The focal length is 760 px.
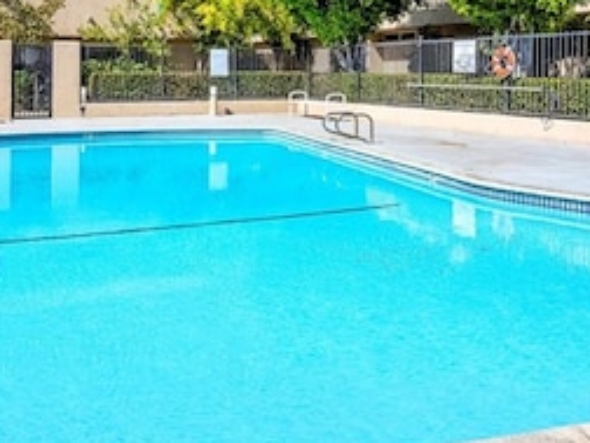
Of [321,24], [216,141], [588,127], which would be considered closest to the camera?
[588,127]

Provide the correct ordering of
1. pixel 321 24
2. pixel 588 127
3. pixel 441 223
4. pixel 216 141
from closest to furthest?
1. pixel 441 223
2. pixel 588 127
3. pixel 216 141
4. pixel 321 24

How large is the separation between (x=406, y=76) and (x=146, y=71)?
7.56 m

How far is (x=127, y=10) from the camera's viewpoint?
2268 cm

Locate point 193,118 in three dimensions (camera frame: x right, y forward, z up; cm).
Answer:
(-287, 2107, 293)

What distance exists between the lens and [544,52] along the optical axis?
1603 centimetres

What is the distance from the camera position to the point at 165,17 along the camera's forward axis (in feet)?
73.3

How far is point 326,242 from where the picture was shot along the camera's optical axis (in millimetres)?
8330

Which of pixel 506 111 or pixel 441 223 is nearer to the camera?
pixel 441 223

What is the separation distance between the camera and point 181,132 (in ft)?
58.5

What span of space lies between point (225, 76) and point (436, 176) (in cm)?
1264

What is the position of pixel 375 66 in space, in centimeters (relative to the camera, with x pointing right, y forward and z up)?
(243, 2275, 470)

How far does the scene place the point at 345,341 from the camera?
5541 mm

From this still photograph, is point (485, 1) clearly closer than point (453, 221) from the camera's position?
No

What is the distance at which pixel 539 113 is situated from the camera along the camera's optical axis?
15.9 metres

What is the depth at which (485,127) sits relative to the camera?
56.3 feet

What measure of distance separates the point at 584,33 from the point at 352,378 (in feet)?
37.9

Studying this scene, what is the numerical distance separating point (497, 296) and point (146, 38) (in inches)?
691

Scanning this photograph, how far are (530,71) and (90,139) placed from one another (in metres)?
9.88

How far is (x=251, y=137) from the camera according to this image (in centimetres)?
1797

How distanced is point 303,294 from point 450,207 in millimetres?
3934

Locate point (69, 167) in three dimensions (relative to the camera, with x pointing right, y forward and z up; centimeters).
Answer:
(-410, 1353, 99)

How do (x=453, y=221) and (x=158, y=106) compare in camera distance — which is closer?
(x=453, y=221)
